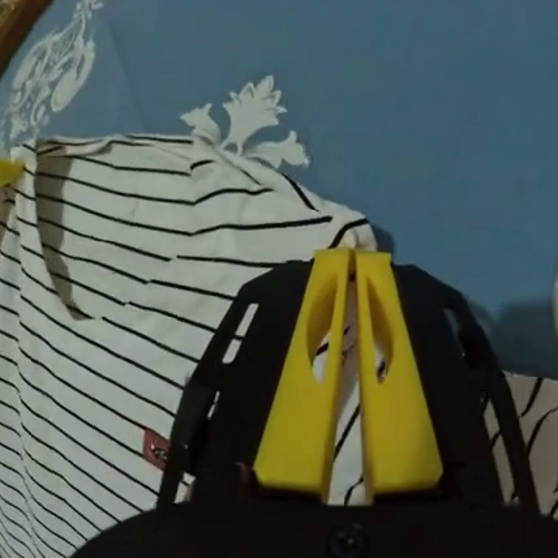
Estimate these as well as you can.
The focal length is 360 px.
By my estimate, pixel column 226, row 123 is 14.0 inches from the camera.
Along the camera's viewing axis, pixel column 48, row 51 is 21.3 inches out.
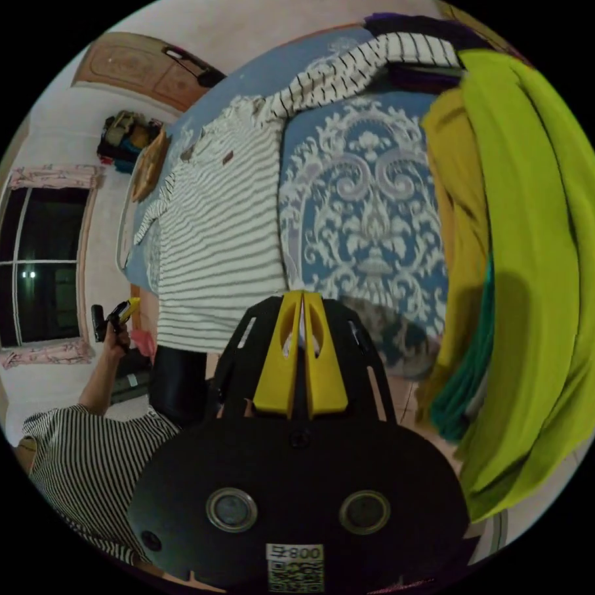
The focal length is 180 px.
By my estimate, pixel column 412, row 374 is 9.4 inches from the camera.
Along the camera's viewing axis, pixel column 311, row 199 is 12.6 inches out.
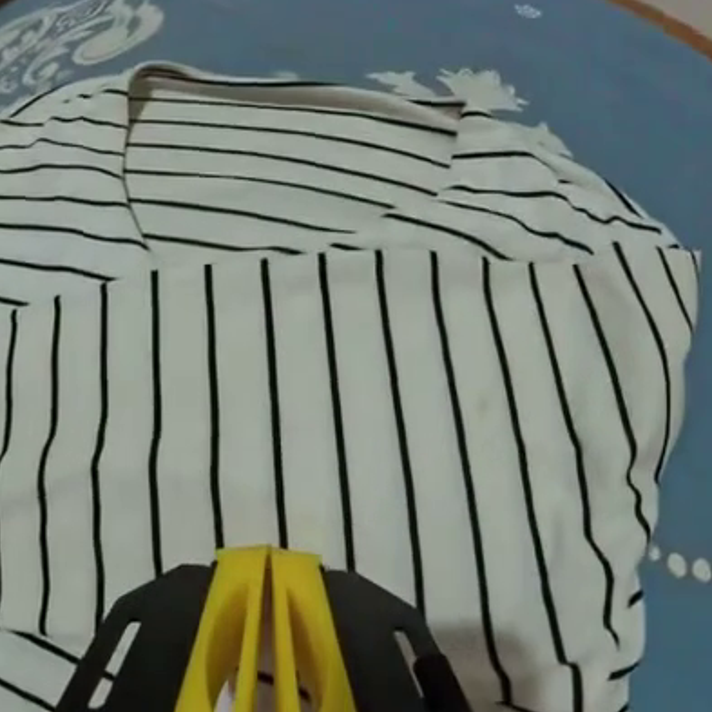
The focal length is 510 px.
By my estimate, pixel column 6, row 591 is 8.0 inches from the camera.
Along the camera's viewing axis, pixel column 276, row 535 is 8.9 inches out.
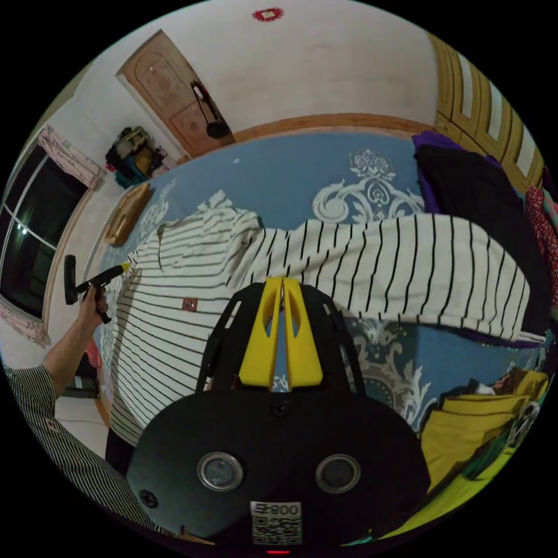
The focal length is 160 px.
By my estimate, pixel column 157, row 281 is 16.9 inches from the camera.
Along the camera's viewing axis, pixel column 141, row 215 is 27.9 inches out.
